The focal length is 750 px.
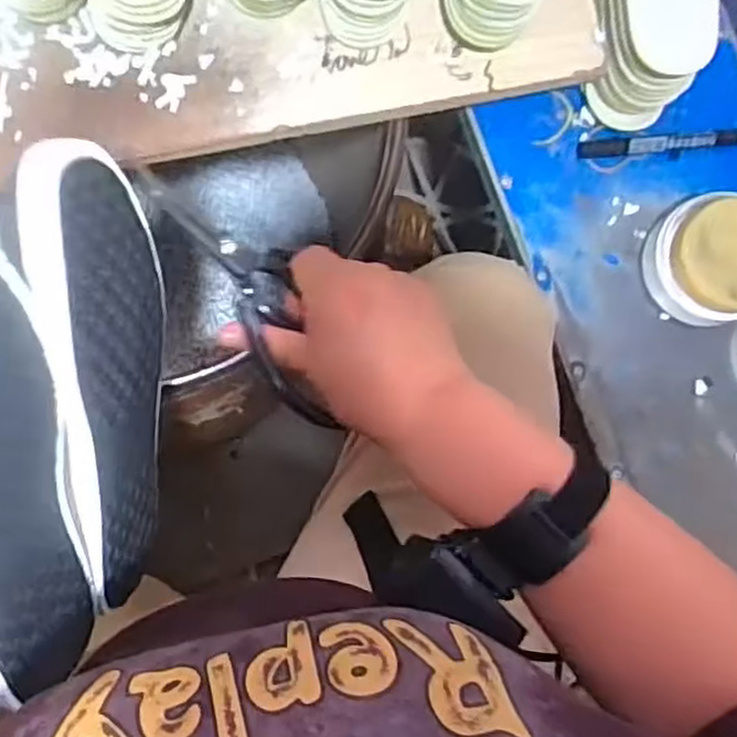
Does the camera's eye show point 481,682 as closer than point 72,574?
Yes

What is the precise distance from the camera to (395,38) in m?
0.627

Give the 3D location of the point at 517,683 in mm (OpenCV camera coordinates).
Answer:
(54, 117, 276)

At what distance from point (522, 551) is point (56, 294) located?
250mm

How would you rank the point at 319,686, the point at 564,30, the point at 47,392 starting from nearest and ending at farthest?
1. the point at 319,686
2. the point at 47,392
3. the point at 564,30

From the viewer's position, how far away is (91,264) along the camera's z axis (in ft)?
1.138

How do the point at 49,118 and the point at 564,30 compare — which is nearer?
the point at 49,118

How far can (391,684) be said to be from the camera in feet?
0.875

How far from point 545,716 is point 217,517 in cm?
97.8

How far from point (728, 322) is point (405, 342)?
41.4 centimetres

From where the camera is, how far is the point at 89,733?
0.834 feet

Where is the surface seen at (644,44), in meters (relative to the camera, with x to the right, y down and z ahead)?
(0.217, -0.258, 0.666)

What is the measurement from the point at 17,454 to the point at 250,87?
38.3 centimetres

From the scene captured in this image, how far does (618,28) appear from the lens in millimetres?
646

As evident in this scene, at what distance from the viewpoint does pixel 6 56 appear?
55.8 cm

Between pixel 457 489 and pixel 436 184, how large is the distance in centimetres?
85.0

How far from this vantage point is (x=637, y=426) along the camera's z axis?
25.82 inches

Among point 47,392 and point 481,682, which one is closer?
point 481,682

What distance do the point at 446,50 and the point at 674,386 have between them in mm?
340

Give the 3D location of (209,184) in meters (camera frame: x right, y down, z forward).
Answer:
(-0.232, -0.257, 1.068)

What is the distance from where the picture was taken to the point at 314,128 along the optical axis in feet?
2.000

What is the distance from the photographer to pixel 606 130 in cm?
70.3

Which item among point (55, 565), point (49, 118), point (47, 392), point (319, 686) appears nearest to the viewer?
point (319, 686)
